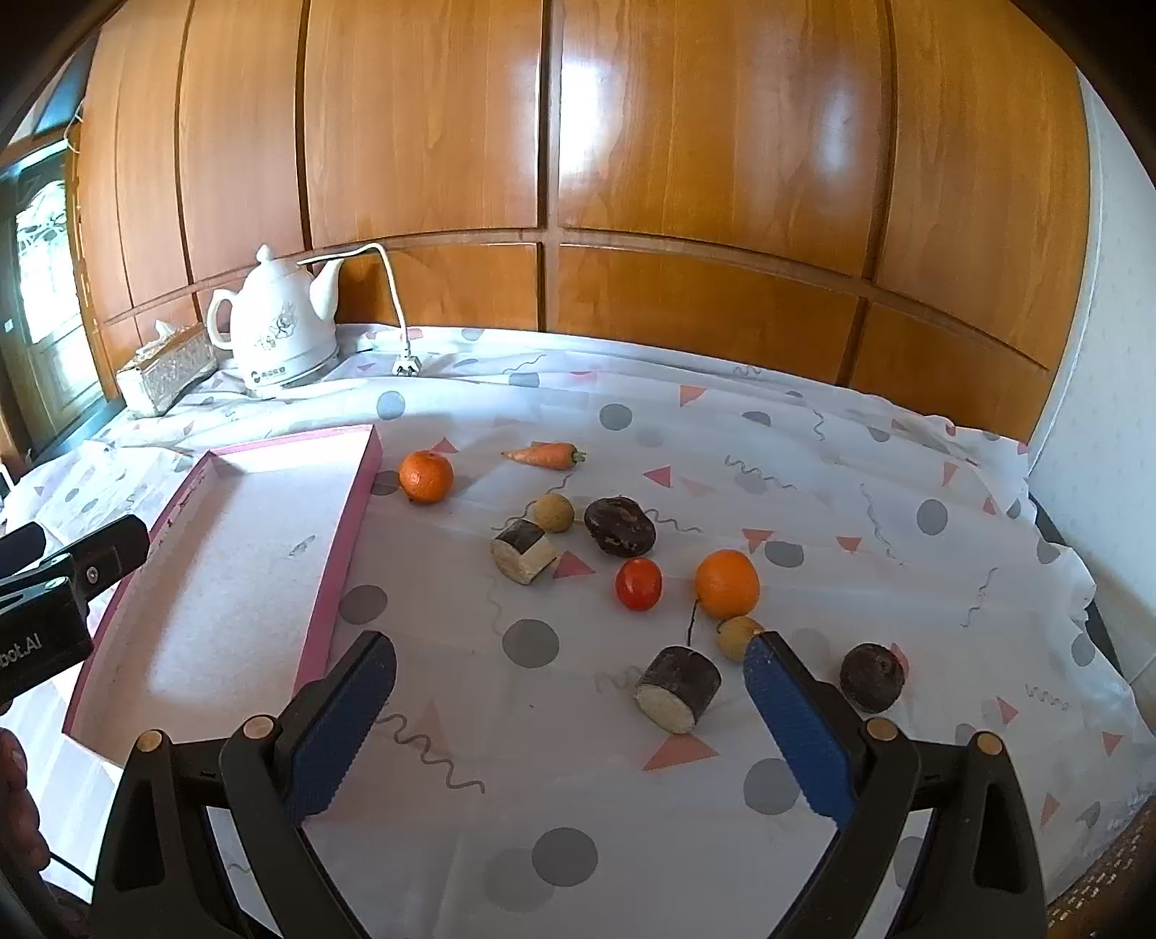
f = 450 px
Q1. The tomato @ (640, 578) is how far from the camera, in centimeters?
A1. About 24.1 centimeters

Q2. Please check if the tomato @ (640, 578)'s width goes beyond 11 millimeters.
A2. Yes

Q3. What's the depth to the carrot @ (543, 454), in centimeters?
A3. About 34.7 centimeters

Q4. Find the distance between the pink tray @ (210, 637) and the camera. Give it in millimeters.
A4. About 201 millimeters

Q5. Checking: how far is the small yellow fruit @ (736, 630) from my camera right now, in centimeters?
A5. About 21.7 centimeters

